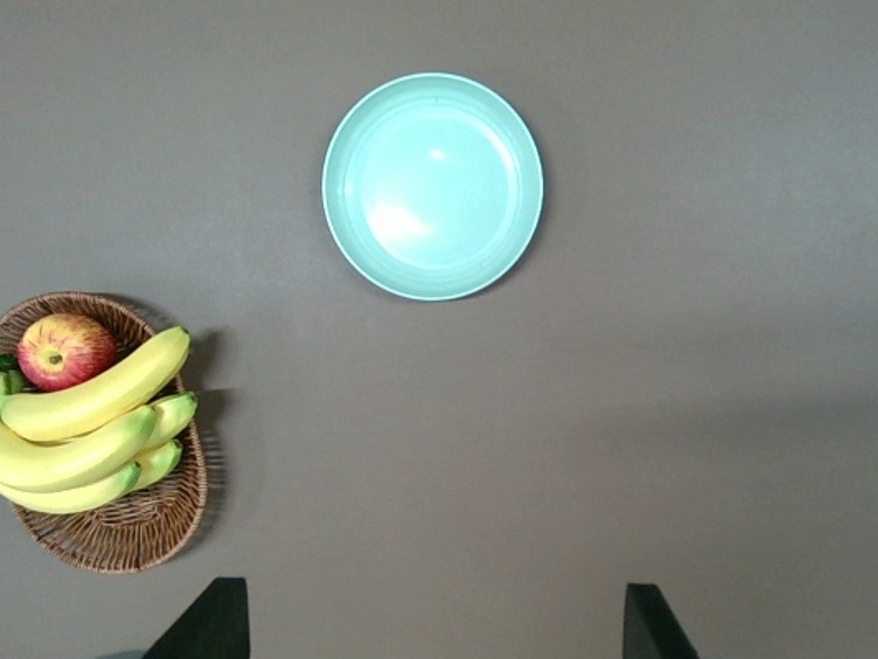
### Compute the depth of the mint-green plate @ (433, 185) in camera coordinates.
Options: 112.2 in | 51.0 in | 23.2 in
23.2 in

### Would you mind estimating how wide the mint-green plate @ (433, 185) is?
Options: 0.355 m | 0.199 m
0.199 m

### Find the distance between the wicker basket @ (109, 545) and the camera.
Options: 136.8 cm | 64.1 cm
64.1 cm

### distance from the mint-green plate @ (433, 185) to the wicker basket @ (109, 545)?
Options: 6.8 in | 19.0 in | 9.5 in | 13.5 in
19.0 in

